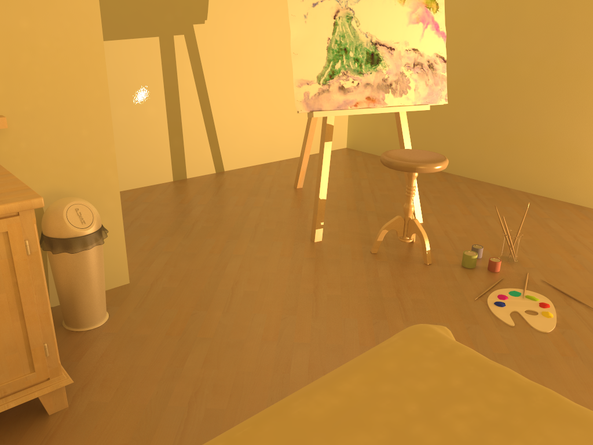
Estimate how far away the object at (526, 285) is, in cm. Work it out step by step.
Endpoints: (528, 273), (523, 297)
Physical size ≈ 12.0 cm
Size in pixels = √((528 - 523)² + (297 - 273)²) = 25 px
Focal length ≈ 510 px
Distance from the camera = focal length × physical size / size in pixels = 510 × 12.0 / 25 = 244.8 cm
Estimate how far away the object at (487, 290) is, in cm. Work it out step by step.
Endpoints: (474, 300), (502, 278)
Physical size ≈ 17.1 cm
Size in pixels = √((502 - 474)² + (300 - 278)²) = 36 px
Distance from the camera = focal length × physical size / size in pixels = 510 × 17.1 / 36 = 242.2 cm
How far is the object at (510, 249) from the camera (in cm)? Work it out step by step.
Endpoints: (518, 236), (513, 261)
Physical size ≈ 14.1 cm
Size in pixels = √((518 - 513)² + (261 - 236)²) = 25 px
Distance from the camera = focal length × physical size / size in pixels = 510 × 14.1 / 25 = 287.6 cm
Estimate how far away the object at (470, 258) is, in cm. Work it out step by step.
Endpoints: (469, 250), (469, 268)
Physical size ≈ 9.4 cm
Size in pixels = 268 - 250 = 18 px
Distance from the camera = focal length × physical size / size in pixels = 510 × 9.4 / 18 = 266.3 cm
